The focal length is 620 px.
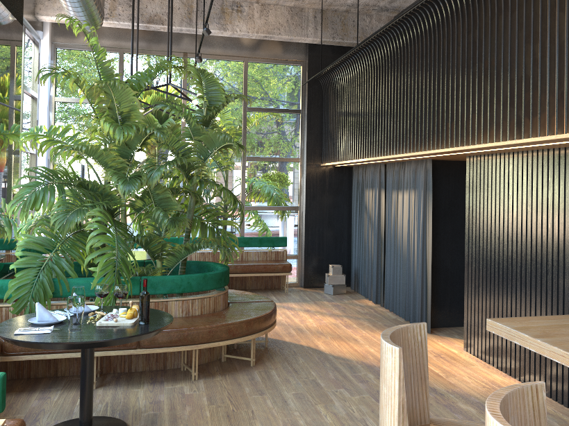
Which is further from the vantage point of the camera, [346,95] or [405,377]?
[346,95]

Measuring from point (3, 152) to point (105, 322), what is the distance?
2.54m

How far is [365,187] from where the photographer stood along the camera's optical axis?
941 cm

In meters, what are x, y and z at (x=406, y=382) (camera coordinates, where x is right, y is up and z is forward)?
(0.49, -0.69, 2.51)

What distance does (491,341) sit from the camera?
229 inches

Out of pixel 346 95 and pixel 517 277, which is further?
pixel 346 95

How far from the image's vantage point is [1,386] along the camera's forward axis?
2.82 m

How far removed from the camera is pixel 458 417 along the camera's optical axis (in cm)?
454

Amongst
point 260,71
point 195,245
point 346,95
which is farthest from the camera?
point 260,71

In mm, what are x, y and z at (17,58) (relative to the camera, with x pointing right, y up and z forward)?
(-2649, 1545, 6306)

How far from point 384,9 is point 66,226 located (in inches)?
237

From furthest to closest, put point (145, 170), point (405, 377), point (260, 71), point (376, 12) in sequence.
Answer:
1. point (260, 71)
2. point (376, 12)
3. point (145, 170)
4. point (405, 377)

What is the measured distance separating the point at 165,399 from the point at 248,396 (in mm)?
637

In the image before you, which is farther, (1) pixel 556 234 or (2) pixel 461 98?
(2) pixel 461 98

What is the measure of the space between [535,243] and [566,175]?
0.71 m

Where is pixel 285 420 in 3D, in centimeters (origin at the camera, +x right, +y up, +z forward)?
(1, -148, 453)

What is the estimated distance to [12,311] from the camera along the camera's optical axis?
5.31 meters

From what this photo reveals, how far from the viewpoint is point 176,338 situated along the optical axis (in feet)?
17.4

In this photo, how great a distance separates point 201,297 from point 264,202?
451 centimetres

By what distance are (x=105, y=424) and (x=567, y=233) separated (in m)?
3.66

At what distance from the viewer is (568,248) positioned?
465cm

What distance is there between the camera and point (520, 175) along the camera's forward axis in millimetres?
5297

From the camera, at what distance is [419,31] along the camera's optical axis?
6.19 meters
